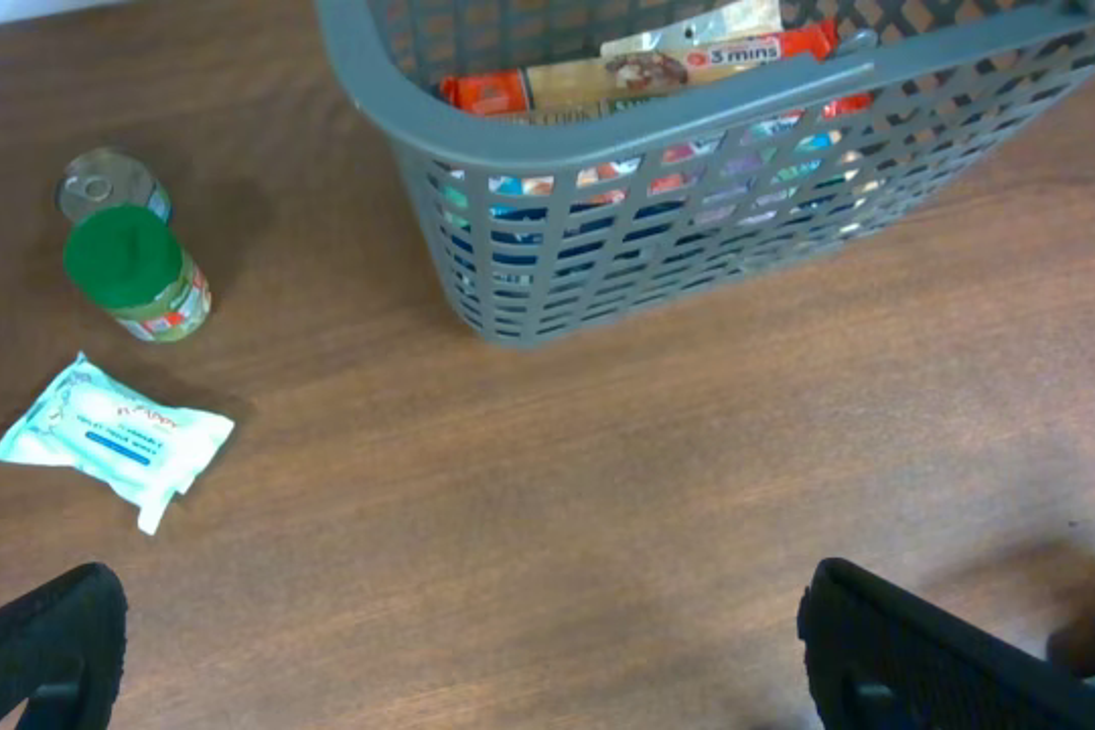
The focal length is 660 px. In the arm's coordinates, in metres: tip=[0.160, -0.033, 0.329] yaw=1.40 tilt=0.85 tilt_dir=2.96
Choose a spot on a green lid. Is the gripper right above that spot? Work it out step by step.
Green lid: pixel (122, 246)
Where the gripper would land: (475, 631)
Offset right in the picture ≈ -0.228 m
Offset up in the picture ≈ 0.226 m
Picture right, in the arm's axes = (cos(yaw), sin(yaw)) = (cos(1.40), sin(1.40)) = (0.170, 0.985)
Picture up, in the arm's axes = (-sin(yaw), cos(yaw)) = (-0.985, 0.170)
Move = offset right · picture right + offset up · picture up = -0.228 · (0.170, 0.985) + 0.226 · (-0.985, 0.170) = (-0.261, -0.186) m
Goal = tip + move = (0.160, -0.033) + (-0.261, -0.186) = (-0.101, -0.219) m
Distance to move = √((-0.261)² + (-0.186)²) = 0.320 m
Lined up (within 0.02 m)? 0.320 ≥ 0.02, so no
